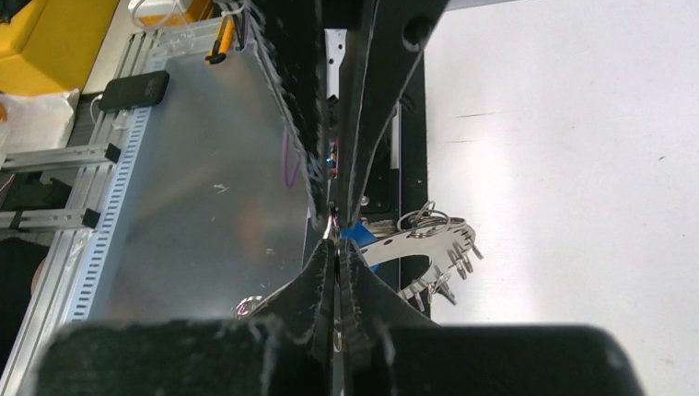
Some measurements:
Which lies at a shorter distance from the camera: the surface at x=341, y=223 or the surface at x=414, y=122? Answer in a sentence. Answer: The surface at x=341, y=223 and the surface at x=414, y=122 differ in depth, and the closer of them is the surface at x=341, y=223.
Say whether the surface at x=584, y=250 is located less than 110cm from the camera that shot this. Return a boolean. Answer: true
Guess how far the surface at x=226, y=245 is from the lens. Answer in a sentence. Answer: The camera's distance to the surface at x=226, y=245 comes out to 57.3cm.
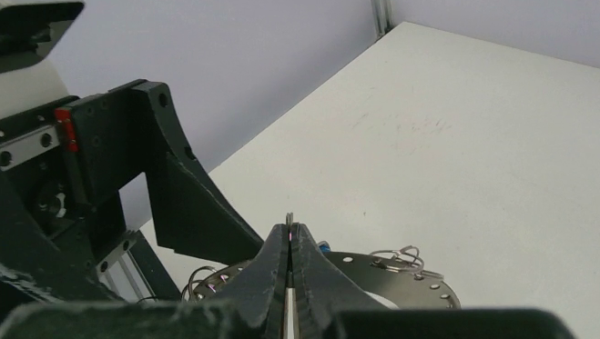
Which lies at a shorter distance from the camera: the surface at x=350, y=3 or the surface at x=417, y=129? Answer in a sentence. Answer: The surface at x=350, y=3 and the surface at x=417, y=129 differ in depth, and the closer of them is the surface at x=417, y=129.
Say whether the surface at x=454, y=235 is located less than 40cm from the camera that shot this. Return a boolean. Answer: false
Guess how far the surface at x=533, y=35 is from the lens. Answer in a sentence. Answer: The camera's distance to the surface at x=533, y=35 comes out to 67.4cm.
